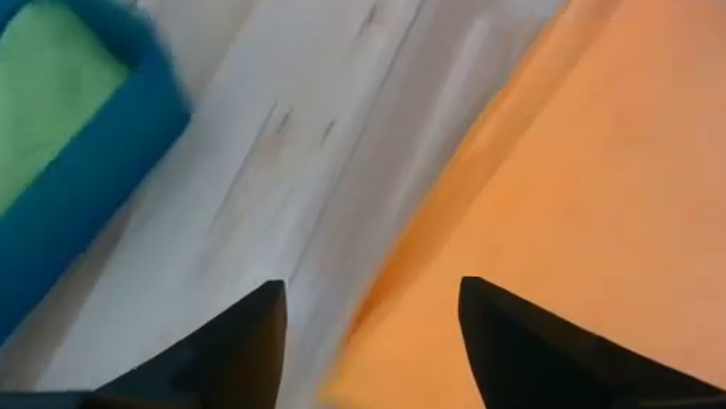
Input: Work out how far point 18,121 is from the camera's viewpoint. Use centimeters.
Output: That's 24.1 cm.
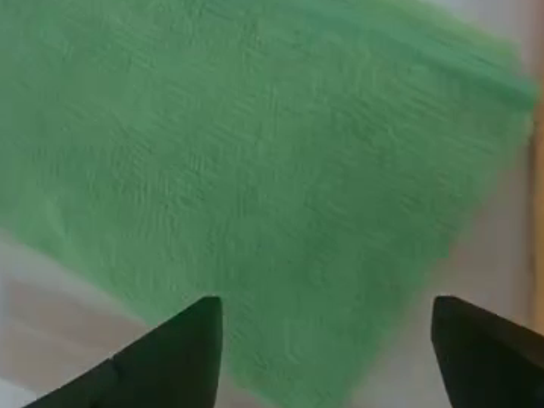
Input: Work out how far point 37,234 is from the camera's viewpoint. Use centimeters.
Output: That's 15.8 cm.
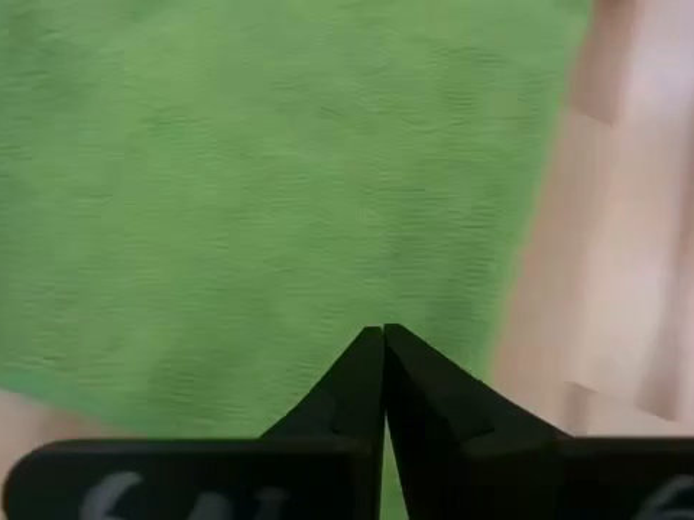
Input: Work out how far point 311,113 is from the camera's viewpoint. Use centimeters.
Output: That's 15.4 cm.
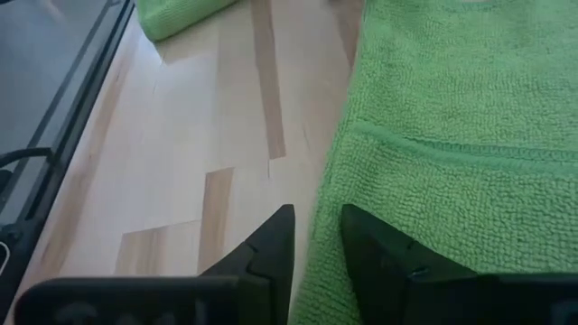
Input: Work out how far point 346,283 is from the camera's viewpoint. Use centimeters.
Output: That's 9.7 cm.
